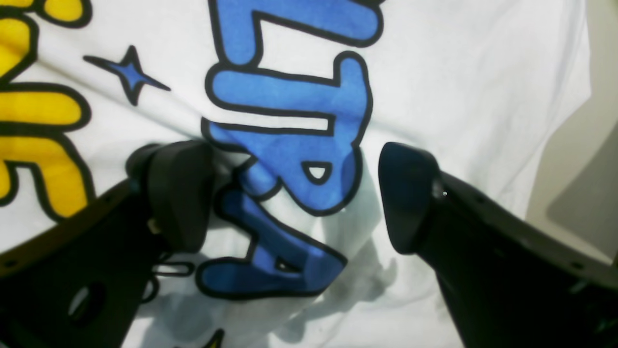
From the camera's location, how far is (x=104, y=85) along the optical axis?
102 mm

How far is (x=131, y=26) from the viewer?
98 millimetres

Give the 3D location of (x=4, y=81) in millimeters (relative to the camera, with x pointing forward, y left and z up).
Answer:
(95, 112, 34)

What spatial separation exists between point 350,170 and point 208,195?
6.5 centimetres

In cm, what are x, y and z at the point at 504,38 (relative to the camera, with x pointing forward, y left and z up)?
(13.3, -9.9, 6.9)

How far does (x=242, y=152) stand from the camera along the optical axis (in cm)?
10.6

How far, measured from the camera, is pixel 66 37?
0.309 ft

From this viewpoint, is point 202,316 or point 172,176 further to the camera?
point 202,316

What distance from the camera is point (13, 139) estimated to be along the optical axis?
9.9cm

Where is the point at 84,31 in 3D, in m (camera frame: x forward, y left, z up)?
(0.095, 0.082, 0.052)

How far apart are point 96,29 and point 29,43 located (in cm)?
2.3

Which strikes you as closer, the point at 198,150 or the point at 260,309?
the point at 198,150

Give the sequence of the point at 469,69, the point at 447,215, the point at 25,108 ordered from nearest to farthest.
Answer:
the point at 447,215
the point at 25,108
the point at 469,69

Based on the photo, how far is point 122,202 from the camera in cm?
6.5

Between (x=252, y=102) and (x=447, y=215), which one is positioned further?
(x=252, y=102)

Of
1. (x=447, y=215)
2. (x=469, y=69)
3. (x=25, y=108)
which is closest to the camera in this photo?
(x=447, y=215)

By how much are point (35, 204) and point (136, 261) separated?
0.051 m

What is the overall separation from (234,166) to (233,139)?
0.014 meters

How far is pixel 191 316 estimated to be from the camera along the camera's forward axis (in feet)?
0.414

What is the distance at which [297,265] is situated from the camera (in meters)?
0.133

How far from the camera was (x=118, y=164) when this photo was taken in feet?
0.301

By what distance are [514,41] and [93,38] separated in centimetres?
18.9

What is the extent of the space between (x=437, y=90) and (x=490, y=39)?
0.036 meters
